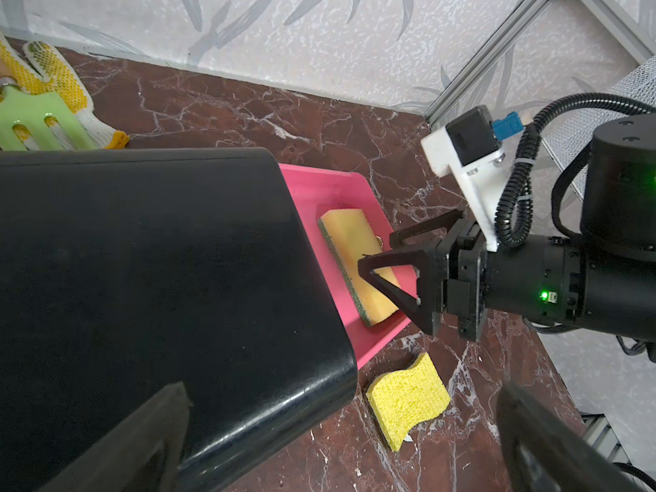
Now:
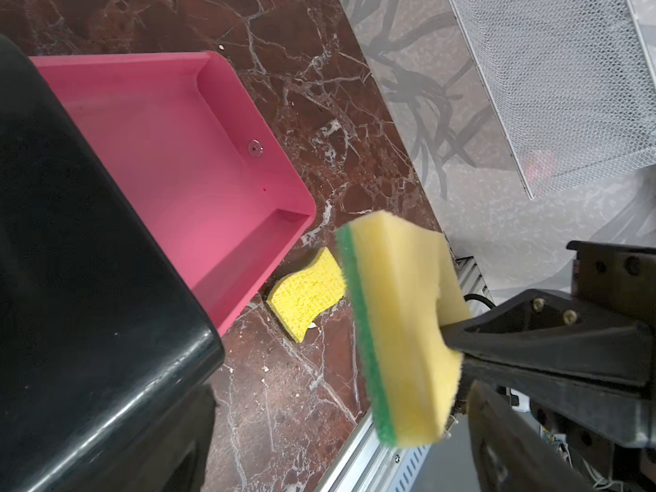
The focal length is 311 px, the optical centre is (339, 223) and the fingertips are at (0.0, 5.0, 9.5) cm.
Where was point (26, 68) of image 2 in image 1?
[275, 165]
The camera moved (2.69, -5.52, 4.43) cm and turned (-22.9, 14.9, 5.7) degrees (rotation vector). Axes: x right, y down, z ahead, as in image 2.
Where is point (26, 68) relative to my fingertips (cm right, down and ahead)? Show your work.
Same point in image 1: (275, 165)
Lens distortion: small
Without the rotation = (275, 165) rotated by (22.9, -14.9, -5.7) degrees = (146, 15)
Parallax in x = 146 - 26 = 120 px
Pixels from centre = 146 - 339 = -193 px
Depth = (focal length * move right - pixels from centre * move ahead) / parallax = (311 * 2.69 - (-193) * 4.43) / 120 = (836.59 - (-854.99)) / 120 = 1691.58 / 120 = 14.1 cm
Right of the camera ~ -14.3 cm
Down from the camera ~ -6.6 cm
Offset = (right, down, depth) - fingertips = (-14.3, -6.6, 14.1) - (0.0, 5.0, 9.5) = (-14.3, -11.6, 4.6) cm
Between the fingers? no
